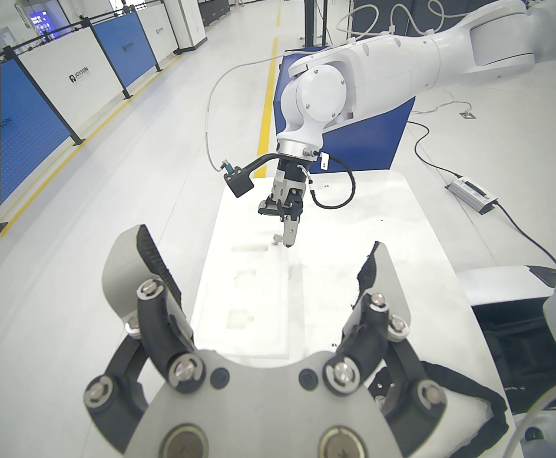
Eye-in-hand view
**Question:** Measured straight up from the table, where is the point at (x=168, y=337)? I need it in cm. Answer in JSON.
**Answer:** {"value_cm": 39.0}

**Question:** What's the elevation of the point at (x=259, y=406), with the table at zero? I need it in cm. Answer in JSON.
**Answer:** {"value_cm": 39.6}

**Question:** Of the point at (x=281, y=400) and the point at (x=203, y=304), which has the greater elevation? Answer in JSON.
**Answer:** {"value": "point at (x=281, y=400)"}

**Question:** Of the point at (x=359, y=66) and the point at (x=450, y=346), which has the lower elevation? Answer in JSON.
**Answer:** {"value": "point at (x=450, y=346)"}

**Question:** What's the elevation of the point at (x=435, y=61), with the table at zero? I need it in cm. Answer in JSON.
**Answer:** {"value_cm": 36.2}

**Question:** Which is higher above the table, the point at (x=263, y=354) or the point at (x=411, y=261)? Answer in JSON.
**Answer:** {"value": "point at (x=263, y=354)"}

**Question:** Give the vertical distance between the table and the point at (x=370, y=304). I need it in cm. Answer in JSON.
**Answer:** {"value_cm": 37.4}

